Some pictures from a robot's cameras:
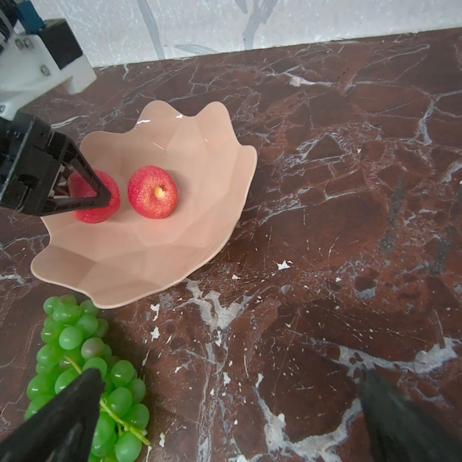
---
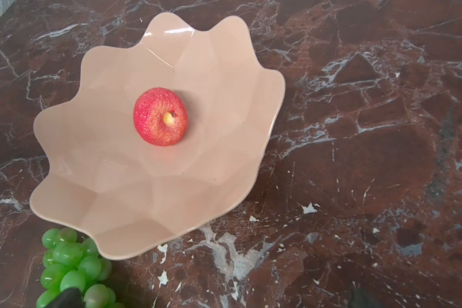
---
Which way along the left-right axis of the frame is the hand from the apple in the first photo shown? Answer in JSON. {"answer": "right"}
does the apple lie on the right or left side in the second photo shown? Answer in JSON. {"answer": "left"}
